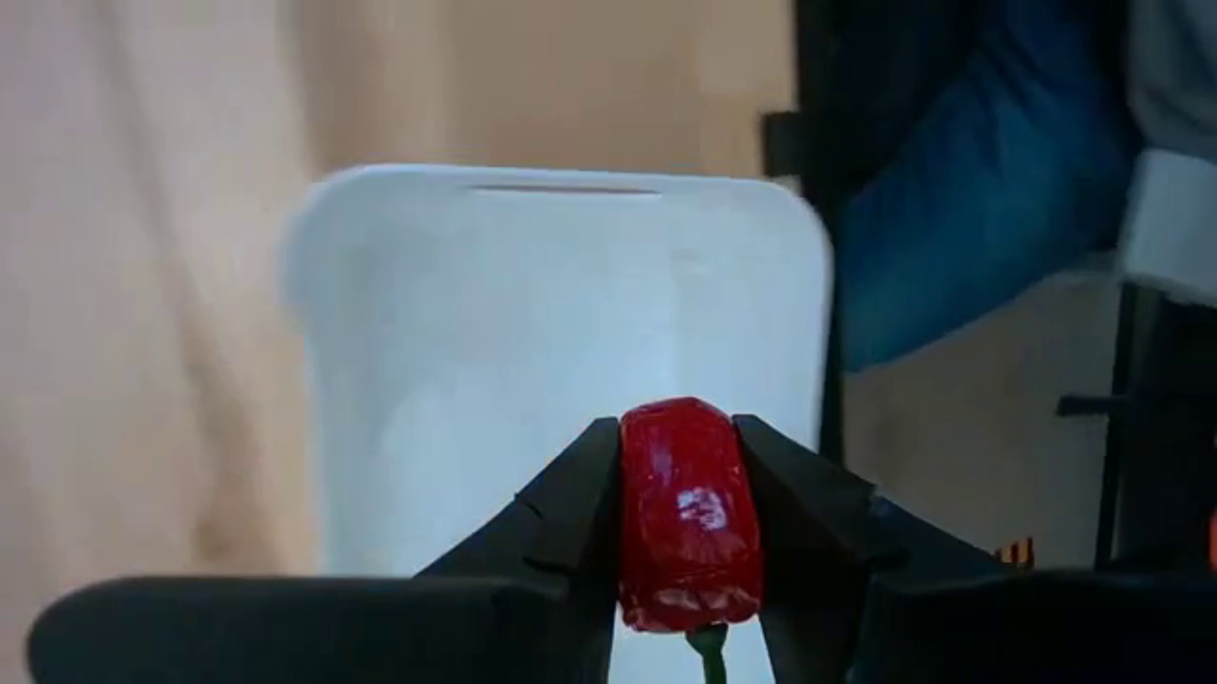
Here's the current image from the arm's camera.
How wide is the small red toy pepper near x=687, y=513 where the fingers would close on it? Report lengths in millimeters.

19 millimeters wide.

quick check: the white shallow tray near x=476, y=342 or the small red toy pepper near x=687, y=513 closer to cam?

The small red toy pepper is the nearer one.

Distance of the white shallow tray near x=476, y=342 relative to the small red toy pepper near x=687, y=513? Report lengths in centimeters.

It's about 16.0 centimeters.

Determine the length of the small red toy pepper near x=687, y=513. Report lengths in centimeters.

My estimate is 3.5 centimeters.

